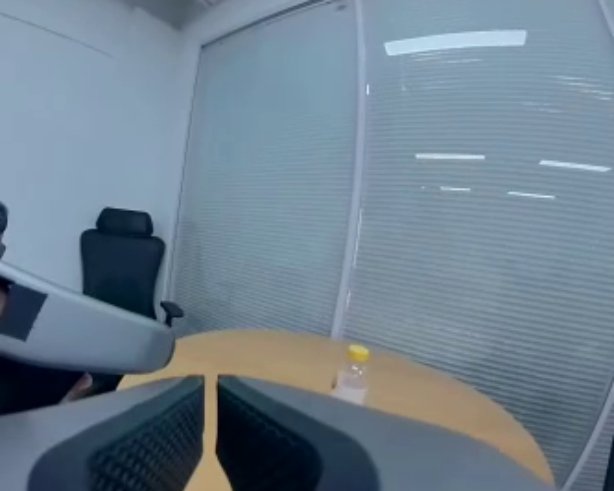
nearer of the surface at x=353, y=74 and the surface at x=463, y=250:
The surface at x=463, y=250.
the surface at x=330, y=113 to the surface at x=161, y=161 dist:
124.6 cm.
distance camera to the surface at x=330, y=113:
125.7 cm.
